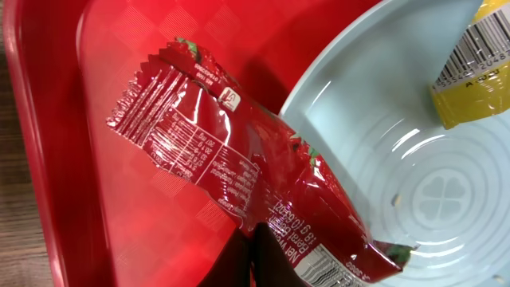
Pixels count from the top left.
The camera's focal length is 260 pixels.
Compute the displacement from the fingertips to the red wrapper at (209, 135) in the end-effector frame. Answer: 0.01 metres left, 0.04 metres up and 0.00 metres forward in the gripper frame.
